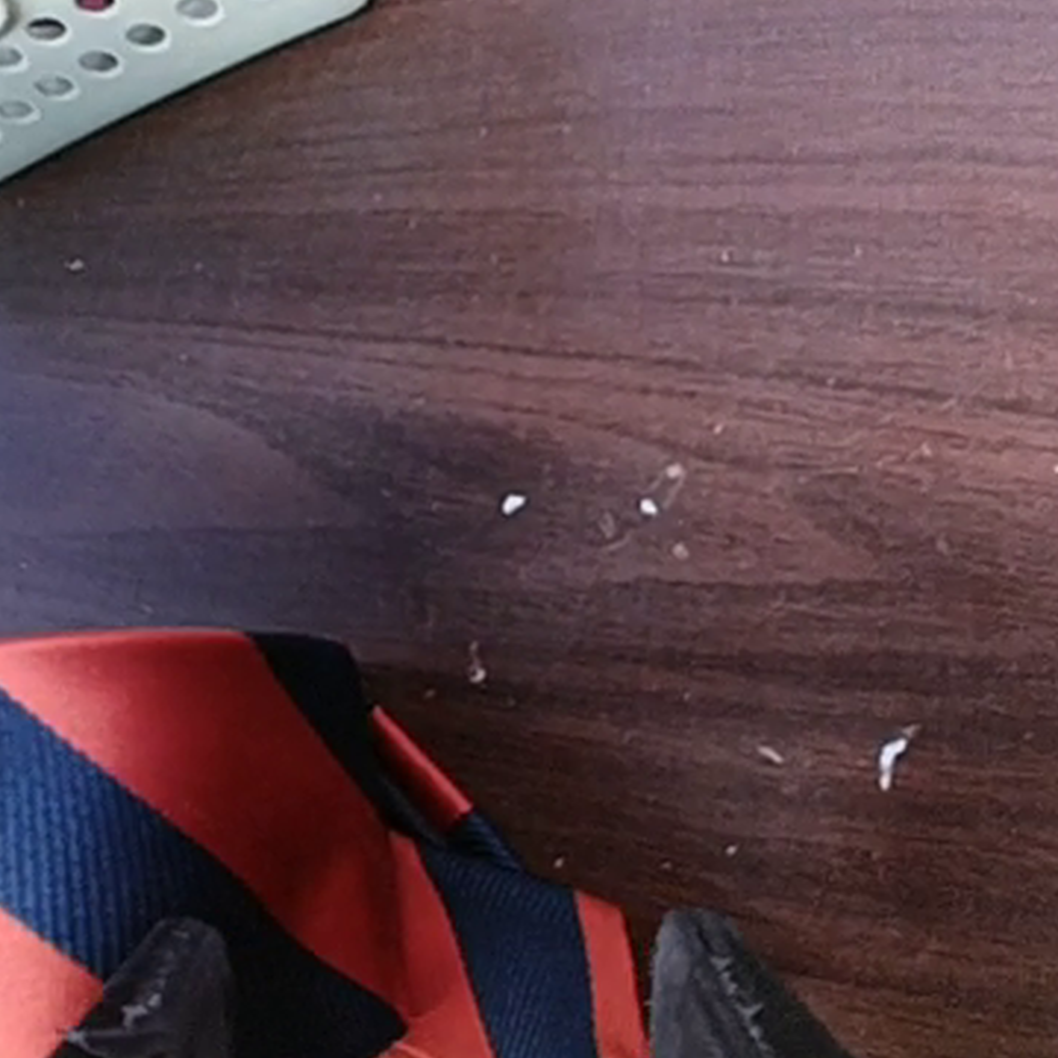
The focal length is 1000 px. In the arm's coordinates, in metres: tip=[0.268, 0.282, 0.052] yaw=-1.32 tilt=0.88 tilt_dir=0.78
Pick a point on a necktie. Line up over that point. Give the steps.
Necktie: pixel (98, 783)
Going straight down, the gripper lands at: (560, 921)
Error right in the picture ~ -0.027 m
Error up in the picture ~ 0.019 m
Picture right, in the arm's axes = (cos(yaw), sin(yaw)) = (cos(-1.32), sin(-1.32)) = (0.248, -0.969)
Picture up, in the arm's axes = (-sin(yaw), cos(yaw)) = (0.969, 0.248)
Move = error right * picture right + error up * picture up = -0.027 * (0.248, -0.969) + 0.019 * (0.969, 0.248) = (0.012, 0.031) m
Target = tip + move = (0.268, 0.282) + (0.012, 0.031) = (0.280, 0.313) m
Distance to move = sqrt(0.012**2 + 0.031**2) = 0.033 m
Lined up to begin with (within 0.02 m)? 0.033 >= 0.02, so no
